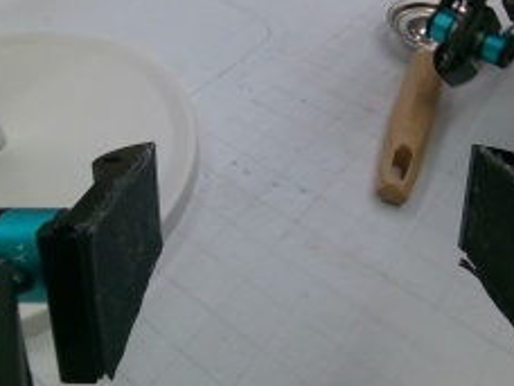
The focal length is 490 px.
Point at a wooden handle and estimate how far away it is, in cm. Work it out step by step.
Position in the image: (418, 100)
Endpoints: (391, 122), (430, 133)
Apparent size = sqrt((430 - 391)^2 + (133 - 122)^2) = 41 px
Physical size: about 2.1 cm
Depth = focal length * physical size / apparent size = 490 * 2.1 / 41 = 25.1 cm
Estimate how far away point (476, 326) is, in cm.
19.6
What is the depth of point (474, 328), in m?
0.195
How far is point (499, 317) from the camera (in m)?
0.200
